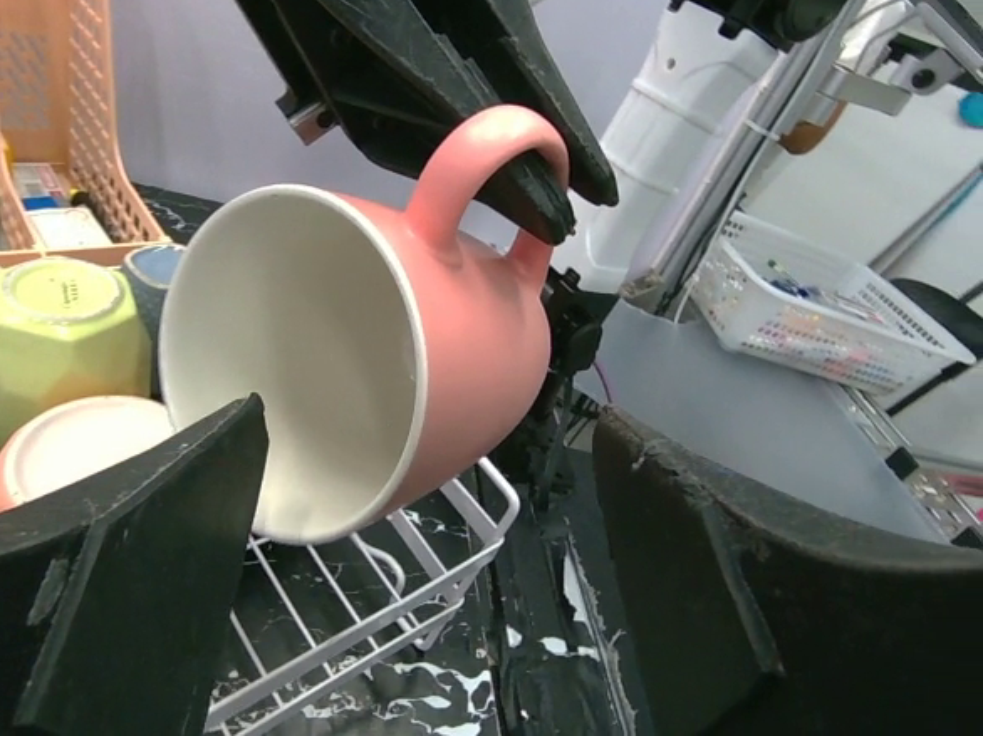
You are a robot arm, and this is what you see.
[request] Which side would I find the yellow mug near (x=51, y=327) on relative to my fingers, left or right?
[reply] The answer is left.
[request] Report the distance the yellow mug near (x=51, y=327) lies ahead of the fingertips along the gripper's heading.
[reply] Roughly 98 mm.
